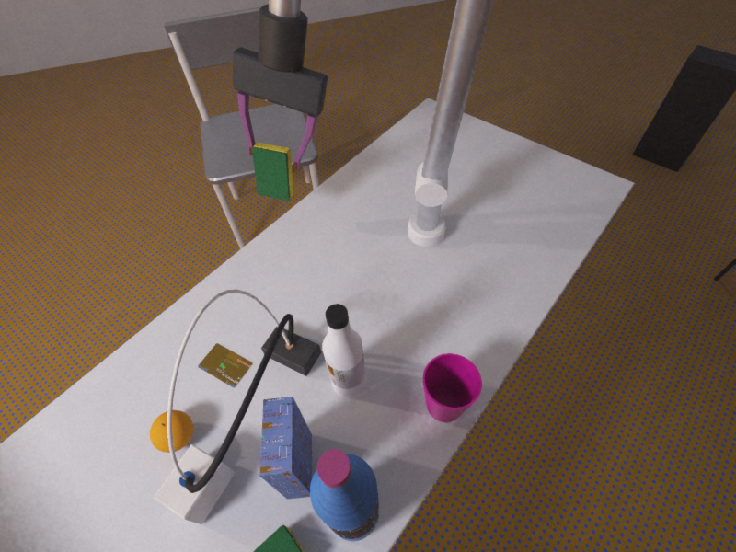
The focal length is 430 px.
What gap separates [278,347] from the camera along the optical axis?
75.7cm

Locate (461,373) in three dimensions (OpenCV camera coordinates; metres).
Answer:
(0.149, 0.156, 0.687)

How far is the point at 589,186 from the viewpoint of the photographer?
1.010 m

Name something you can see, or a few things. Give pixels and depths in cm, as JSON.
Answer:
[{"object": "bottle", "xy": [343, 353], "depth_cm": 61.2}, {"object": "cup", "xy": [450, 386], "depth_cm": 72.9}, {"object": "card", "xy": [225, 365], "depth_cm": 77.7}]

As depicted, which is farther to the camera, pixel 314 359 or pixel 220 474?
pixel 314 359

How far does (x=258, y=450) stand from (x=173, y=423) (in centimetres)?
13.7

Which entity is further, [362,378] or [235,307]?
[235,307]

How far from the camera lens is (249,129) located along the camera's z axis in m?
0.789

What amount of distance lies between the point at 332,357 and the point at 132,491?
380 millimetres

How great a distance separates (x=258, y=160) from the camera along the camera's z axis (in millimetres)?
820

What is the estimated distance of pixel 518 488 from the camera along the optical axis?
4.588 ft

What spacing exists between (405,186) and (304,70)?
401mm

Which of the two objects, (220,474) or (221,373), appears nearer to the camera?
(220,474)

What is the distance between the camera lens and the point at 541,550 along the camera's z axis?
1.299m

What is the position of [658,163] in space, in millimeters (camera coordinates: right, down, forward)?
(1516, -589, 2251)

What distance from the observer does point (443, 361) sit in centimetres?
67.3

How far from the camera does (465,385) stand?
2.265 feet

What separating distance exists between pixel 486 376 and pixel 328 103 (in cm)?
234.7
